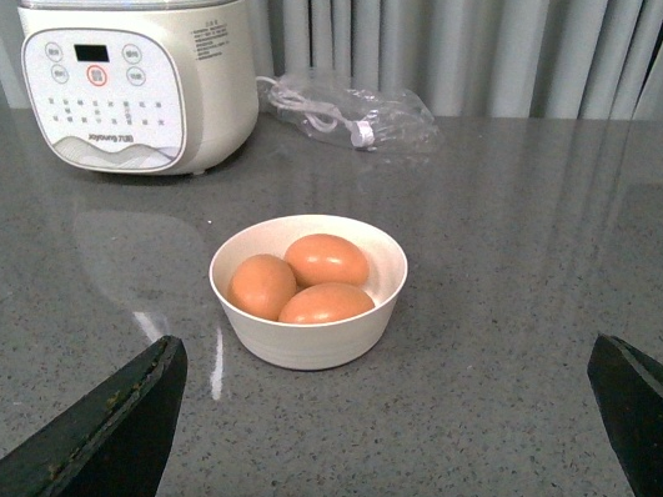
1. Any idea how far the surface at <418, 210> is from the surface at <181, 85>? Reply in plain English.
The Euclidean distance from the surface at <418, 210> to the surface at <181, 85> measures 244 mm.
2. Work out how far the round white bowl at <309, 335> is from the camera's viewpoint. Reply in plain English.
In camera coordinates, the round white bowl at <309, 335> has a depth of 261 mm.
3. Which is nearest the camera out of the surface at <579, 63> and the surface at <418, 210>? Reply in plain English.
Comparing how far the surface at <579, 63> and the surface at <418, 210> are from the camera, the nearer is the surface at <418, 210>.
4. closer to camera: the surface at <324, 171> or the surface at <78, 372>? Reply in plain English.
Of the surface at <324, 171> and the surface at <78, 372>, nearest the camera position is the surface at <78, 372>.
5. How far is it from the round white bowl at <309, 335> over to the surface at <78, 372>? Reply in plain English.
Measured in 3D, the distance from the round white bowl at <309, 335> to the surface at <78, 372> is 143 mm.
